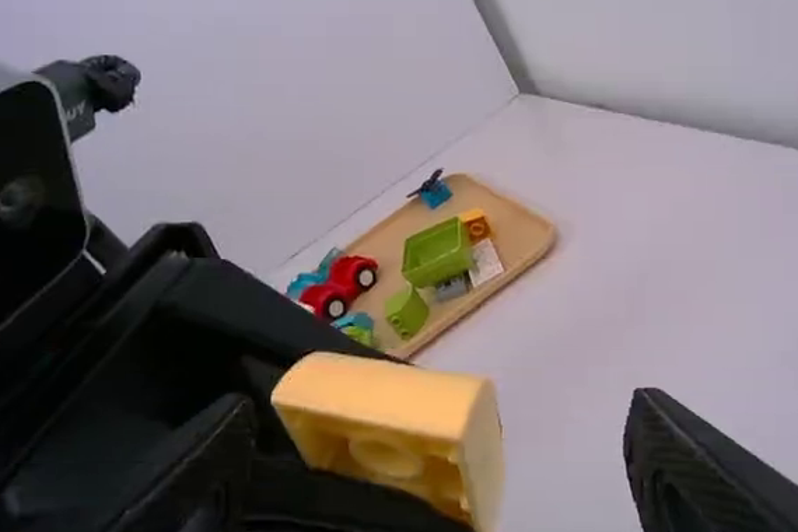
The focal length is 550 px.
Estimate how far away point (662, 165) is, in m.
0.53
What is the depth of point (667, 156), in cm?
53.7
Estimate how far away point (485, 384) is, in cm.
8.7
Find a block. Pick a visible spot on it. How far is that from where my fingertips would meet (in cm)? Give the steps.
Where the fingertips would meet: pixel (443, 422), depth ≈ 9.5 cm
Block: pixel (389, 398), depth ≈ 8.6 cm
Ahead = object depth - fingertip depth = 8.6 - 9.5 = -0.9 cm
Right of the fingertips ≈ -0.9 cm
Down from the fingertips ≈ -0.7 cm
Straight-line distance = √(ahead² + right² + down²) = √((-0.9)² + (-0.9)² + (-0.7)²) = 1.5 cm
